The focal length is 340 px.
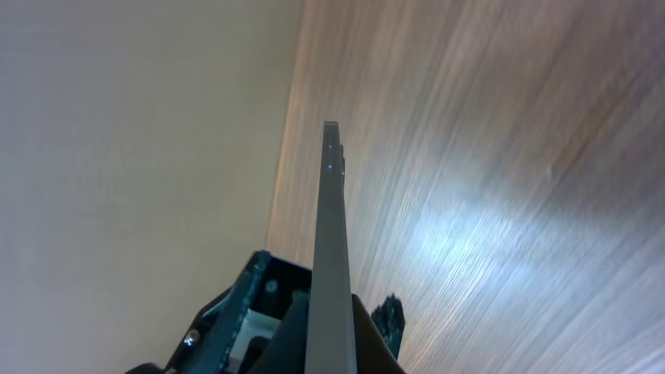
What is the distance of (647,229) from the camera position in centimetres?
27.4

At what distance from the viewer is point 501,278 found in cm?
37.4

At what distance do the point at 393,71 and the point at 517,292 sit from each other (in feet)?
0.952

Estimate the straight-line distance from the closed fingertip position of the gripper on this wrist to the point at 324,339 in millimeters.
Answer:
28

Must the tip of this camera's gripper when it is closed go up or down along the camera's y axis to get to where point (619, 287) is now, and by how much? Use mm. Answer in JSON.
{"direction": "down", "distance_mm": 55}

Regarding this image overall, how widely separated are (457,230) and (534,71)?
18.7cm

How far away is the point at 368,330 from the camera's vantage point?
0.070 meters

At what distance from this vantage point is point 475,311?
408 mm

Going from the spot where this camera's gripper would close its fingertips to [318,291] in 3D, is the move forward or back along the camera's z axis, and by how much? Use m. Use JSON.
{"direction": "back", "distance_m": 0.017}

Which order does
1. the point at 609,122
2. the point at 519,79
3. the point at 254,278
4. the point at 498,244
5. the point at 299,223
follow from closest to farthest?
the point at 254,278 < the point at 609,122 < the point at 519,79 < the point at 498,244 < the point at 299,223

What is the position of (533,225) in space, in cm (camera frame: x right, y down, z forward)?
(20.6, 4.0, 33.7)

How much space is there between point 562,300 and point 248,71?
1.532 feet

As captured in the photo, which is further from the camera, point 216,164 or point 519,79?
point 216,164

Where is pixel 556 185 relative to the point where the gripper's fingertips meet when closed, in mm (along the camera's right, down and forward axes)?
(214, -35, 219)

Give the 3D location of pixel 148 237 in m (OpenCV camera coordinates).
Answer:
(-0.275, 0.078, 0.509)

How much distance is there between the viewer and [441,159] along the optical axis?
0.394 meters

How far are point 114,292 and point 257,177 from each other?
0.287 meters

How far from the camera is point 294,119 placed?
572mm

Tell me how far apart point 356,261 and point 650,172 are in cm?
37.4

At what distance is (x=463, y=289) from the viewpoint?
1.352 feet

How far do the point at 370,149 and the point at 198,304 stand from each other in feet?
1.617

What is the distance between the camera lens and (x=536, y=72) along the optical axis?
30.4cm

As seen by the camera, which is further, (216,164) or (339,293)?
(216,164)

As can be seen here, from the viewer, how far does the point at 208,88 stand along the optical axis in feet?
1.474

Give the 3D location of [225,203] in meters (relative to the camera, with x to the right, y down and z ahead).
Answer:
(-0.180, 0.030, 0.587)

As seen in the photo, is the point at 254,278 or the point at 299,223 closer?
the point at 254,278

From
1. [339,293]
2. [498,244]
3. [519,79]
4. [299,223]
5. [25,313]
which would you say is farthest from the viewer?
[299,223]
